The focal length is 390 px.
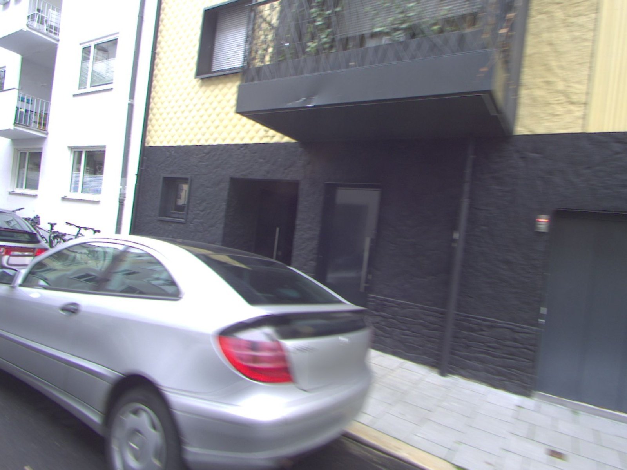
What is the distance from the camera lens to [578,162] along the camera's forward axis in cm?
427

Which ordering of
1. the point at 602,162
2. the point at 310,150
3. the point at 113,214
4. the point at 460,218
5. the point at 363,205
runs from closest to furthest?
1. the point at 602,162
2. the point at 460,218
3. the point at 363,205
4. the point at 310,150
5. the point at 113,214

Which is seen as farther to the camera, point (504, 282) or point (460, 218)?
point (460, 218)

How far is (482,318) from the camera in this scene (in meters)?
4.67

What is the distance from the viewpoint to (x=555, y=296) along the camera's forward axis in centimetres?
456

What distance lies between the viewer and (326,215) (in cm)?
629

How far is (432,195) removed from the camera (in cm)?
520

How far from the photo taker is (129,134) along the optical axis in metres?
9.24

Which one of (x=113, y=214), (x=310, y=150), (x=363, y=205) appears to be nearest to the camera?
(x=363, y=205)

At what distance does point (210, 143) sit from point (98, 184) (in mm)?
4352

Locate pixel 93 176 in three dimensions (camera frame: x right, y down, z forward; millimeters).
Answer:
(-5749, -1478, 10479)

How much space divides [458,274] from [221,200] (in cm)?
463

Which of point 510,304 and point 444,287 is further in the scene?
point 444,287

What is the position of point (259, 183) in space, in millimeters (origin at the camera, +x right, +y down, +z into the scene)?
(-1105, -1033, 8096)

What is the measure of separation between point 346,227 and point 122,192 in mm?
5870

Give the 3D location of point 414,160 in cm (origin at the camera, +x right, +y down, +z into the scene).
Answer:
(143, -101, 540)

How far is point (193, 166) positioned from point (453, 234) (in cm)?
538

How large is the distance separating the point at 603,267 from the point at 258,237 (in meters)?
6.14

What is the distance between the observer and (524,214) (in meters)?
4.52

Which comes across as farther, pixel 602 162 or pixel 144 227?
pixel 144 227

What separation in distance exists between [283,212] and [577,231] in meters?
5.92

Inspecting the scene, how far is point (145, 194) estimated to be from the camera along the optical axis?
8.83m

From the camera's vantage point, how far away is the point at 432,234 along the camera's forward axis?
5.16 m
